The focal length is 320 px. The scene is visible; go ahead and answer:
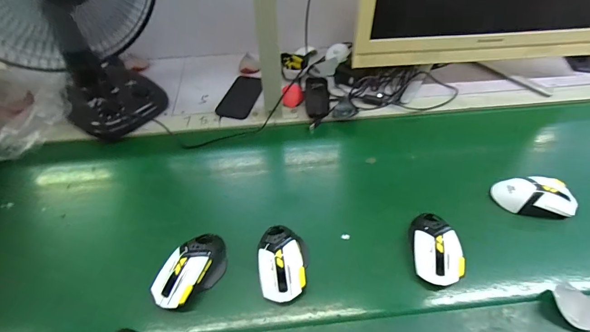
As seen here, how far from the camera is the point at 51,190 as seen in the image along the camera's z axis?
56.4 cm

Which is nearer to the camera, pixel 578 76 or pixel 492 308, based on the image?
pixel 492 308

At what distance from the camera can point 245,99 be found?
2.339 ft

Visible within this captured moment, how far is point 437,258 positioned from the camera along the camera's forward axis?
45.9cm

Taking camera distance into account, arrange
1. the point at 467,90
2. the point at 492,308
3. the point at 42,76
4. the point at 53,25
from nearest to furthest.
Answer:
1. the point at 492,308
2. the point at 53,25
3. the point at 42,76
4. the point at 467,90

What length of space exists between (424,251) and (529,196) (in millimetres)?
211

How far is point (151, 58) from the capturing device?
0.738 m

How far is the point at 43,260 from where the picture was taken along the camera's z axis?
1.768 feet

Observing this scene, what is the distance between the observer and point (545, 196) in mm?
518

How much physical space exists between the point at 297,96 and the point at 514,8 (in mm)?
512

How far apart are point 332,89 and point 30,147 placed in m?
0.620

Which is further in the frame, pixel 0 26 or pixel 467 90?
pixel 467 90

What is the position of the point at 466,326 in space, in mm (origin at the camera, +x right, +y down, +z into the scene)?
(222, 208, 419)

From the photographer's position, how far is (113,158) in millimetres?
622

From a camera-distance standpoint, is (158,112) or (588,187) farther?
(588,187)

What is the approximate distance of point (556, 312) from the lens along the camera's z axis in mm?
430

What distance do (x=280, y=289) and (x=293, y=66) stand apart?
1.719 ft

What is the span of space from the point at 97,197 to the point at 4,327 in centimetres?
28.6

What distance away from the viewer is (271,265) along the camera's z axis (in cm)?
45.0

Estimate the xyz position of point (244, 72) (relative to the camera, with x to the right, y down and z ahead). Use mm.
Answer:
(-119, -218, 753)

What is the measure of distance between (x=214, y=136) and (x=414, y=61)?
45.1 cm

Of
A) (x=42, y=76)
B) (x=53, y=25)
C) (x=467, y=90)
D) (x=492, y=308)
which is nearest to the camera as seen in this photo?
(x=492, y=308)

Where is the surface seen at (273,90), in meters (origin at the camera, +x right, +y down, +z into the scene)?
(-0.040, -0.145, 0.618)
